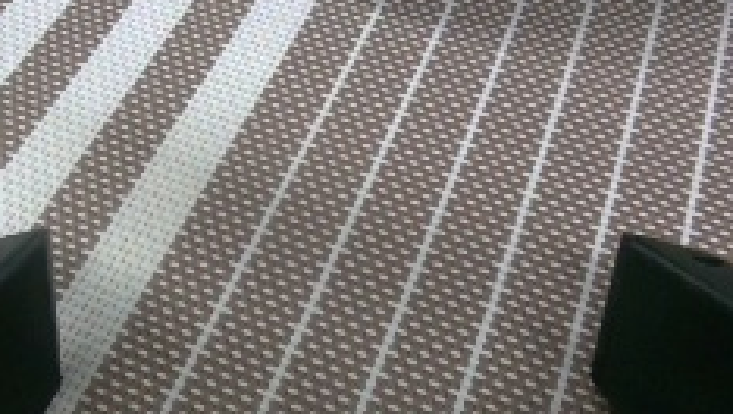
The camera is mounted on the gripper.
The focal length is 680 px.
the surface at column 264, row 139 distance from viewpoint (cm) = 12
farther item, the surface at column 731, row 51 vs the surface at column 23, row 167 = surface at column 731, row 51
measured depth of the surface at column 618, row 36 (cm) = 14
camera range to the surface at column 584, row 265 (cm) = 12
